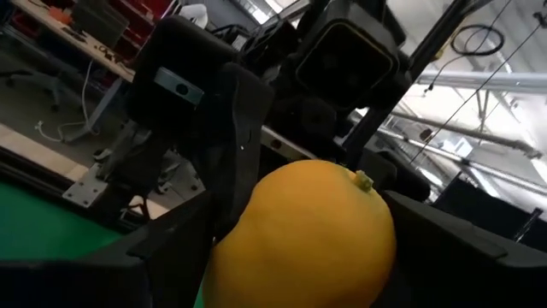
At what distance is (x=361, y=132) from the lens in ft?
2.021

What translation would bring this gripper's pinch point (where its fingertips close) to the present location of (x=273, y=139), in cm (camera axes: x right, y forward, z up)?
(-1.1, 4.6, 2.9)

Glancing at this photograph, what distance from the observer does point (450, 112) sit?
3580 millimetres

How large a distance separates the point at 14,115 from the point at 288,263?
295.3 cm

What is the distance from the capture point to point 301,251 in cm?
7.7

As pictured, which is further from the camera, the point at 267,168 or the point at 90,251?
the point at 90,251

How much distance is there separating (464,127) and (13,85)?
4.868 meters

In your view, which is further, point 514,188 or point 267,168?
point 514,188

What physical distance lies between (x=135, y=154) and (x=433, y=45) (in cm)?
65.6

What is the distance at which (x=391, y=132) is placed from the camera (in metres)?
4.715

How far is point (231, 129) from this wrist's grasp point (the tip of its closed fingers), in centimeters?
4.3

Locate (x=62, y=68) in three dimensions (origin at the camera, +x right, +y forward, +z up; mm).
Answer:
(-2074, 2672, 865)

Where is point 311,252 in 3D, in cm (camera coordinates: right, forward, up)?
(1.0, 7.6, -2.7)

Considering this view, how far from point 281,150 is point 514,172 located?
167.06 inches

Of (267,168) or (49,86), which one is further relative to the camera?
(49,86)

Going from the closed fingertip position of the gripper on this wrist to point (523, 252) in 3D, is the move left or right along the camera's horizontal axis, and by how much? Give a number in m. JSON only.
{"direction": "right", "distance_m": 0.045}

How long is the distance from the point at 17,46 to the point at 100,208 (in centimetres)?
340.0

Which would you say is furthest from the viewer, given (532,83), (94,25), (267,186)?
(94,25)

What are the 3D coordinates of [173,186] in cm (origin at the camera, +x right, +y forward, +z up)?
(-101.6, 274.5, -30.0)

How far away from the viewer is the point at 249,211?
88mm

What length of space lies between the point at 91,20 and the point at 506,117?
4365 mm

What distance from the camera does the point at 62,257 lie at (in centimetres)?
43.7

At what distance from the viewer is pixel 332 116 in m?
0.164

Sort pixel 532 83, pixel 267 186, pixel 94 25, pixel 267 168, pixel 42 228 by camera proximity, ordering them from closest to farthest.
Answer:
pixel 267 186
pixel 267 168
pixel 42 228
pixel 532 83
pixel 94 25

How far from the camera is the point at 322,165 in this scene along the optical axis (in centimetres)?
9.3

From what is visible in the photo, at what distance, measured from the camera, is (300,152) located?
16.1cm

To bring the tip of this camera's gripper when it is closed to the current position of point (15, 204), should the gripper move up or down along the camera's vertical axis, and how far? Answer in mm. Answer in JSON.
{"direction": "down", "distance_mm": 62}
